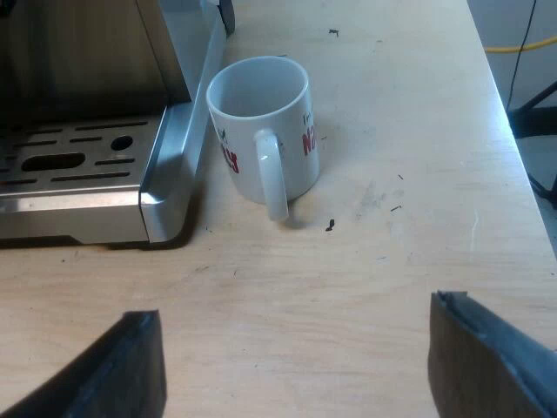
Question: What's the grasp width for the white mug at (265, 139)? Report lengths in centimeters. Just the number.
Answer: 8

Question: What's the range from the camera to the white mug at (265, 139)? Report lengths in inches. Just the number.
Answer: 15

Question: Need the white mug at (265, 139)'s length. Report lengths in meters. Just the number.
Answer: 0.12

